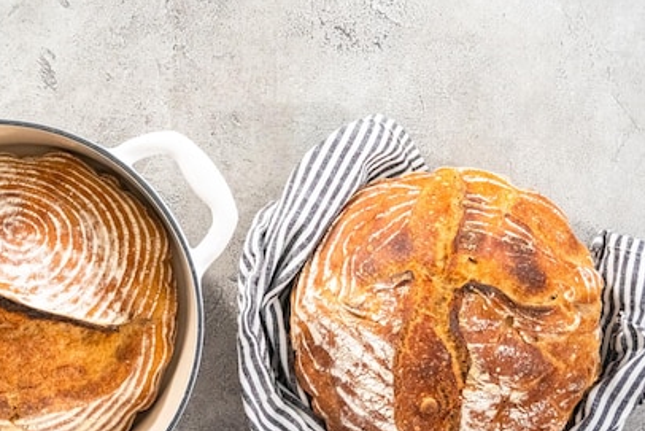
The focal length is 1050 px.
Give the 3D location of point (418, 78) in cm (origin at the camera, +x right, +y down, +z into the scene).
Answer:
(10, -15, 115)

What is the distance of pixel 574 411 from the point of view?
105 cm

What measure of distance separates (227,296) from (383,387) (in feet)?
0.81

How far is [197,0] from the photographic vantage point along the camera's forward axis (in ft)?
3.69

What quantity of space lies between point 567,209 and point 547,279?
0.25 m

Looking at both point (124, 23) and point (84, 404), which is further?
point (124, 23)

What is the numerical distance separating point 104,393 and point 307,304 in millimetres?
201

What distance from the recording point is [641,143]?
118 centimetres

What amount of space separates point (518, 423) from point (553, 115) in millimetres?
364

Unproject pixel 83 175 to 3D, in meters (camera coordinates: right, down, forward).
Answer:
(-0.22, -0.04, 0.96)

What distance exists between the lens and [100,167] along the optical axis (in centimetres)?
98

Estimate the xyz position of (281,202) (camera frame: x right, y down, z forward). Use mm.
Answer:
(-39, -12, 1021)

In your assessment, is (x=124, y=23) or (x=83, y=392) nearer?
(x=83, y=392)

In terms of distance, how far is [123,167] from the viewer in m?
0.88

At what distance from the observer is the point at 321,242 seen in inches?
39.6

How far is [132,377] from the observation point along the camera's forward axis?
3.14ft

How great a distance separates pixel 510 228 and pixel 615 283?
0.57 ft

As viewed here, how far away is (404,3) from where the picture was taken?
1142 millimetres

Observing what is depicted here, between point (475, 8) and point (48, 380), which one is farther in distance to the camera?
point (475, 8)

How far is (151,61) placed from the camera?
3.68 feet

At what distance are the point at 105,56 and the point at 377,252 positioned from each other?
39cm
